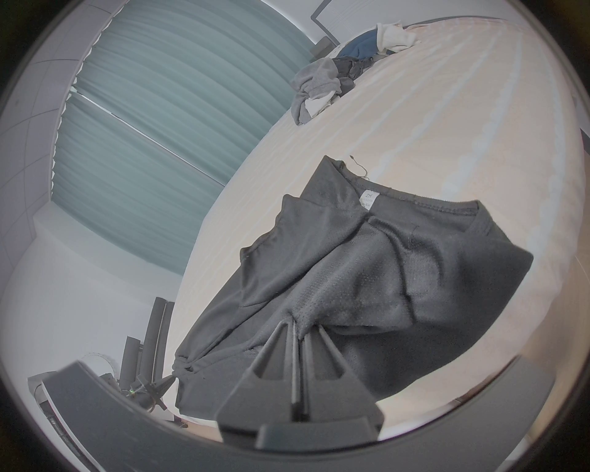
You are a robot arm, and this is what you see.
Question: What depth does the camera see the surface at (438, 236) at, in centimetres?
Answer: Close to 8.2 centimetres.

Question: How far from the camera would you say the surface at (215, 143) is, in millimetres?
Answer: The depth is 1311 millimetres.

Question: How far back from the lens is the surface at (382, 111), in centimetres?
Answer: It's roughly 19.6 centimetres from the lens.

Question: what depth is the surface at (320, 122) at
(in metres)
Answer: It's 0.348 metres away.

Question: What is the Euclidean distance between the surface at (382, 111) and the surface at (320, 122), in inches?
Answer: Close to 7.5 inches.

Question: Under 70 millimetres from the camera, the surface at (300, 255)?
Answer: no

